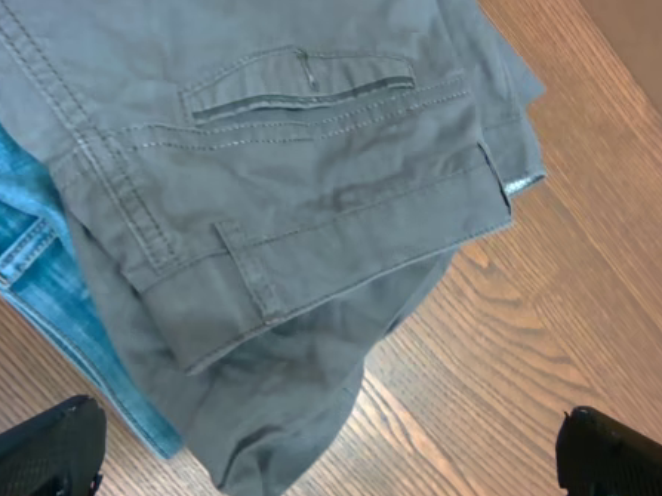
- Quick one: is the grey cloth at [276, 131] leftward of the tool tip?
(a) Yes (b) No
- (a)
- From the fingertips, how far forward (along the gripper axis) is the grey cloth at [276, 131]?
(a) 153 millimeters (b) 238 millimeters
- (a)
